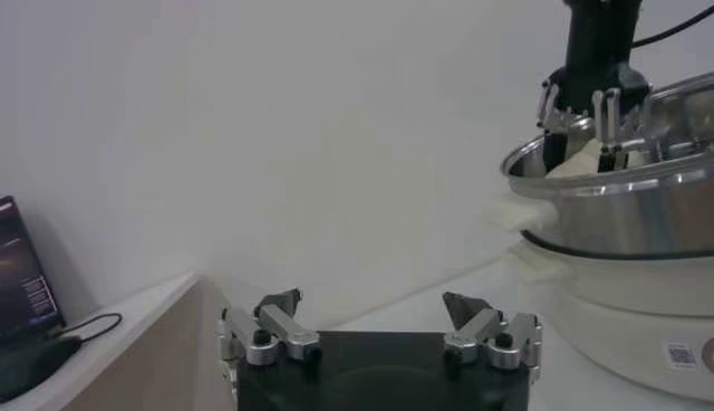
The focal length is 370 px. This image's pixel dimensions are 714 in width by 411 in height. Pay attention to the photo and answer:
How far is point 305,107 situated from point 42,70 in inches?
17.90

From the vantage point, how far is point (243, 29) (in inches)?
23.65

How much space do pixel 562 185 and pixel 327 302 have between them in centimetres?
49.0

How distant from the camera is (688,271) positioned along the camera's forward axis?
26.8 cm

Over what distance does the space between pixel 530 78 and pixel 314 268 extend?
1.628 ft

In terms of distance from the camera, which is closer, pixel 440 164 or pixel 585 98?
pixel 585 98

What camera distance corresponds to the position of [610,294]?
12.64 inches

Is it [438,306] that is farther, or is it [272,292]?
[272,292]

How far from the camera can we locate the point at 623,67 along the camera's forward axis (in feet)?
0.985

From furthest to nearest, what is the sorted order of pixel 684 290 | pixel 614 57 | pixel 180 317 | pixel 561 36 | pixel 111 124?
pixel 180 317 → pixel 111 124 → pixel 561 36 → pixel 614 57 → pixel 684 290

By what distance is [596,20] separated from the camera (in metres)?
0.289

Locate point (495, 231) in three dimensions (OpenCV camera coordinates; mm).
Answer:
(247, 44, 660)

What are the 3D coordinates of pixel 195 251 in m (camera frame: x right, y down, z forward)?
(-0.304, 0.083, 0.681)

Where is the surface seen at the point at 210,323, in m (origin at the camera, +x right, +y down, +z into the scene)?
(-0.289, 0.226, 0.711)

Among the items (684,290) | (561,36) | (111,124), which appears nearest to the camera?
(684,290)

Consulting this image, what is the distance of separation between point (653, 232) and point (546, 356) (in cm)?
21.7

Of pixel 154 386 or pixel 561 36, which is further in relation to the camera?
pixel 154 386

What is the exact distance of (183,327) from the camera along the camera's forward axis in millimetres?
704

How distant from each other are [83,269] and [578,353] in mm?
827

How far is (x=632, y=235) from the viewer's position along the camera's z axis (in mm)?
282

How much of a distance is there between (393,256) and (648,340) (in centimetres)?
40.7

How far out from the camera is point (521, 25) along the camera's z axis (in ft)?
1.916

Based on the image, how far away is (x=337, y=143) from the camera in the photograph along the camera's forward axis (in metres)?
0.635
